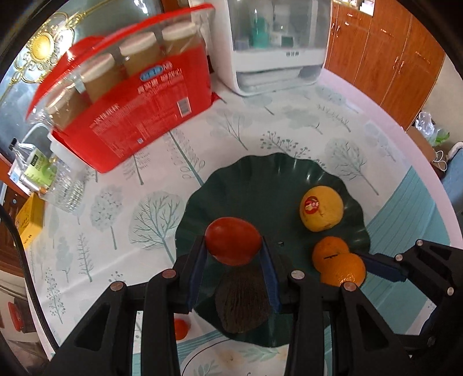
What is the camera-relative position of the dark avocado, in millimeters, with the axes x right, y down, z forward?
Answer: (11, 90, 138)
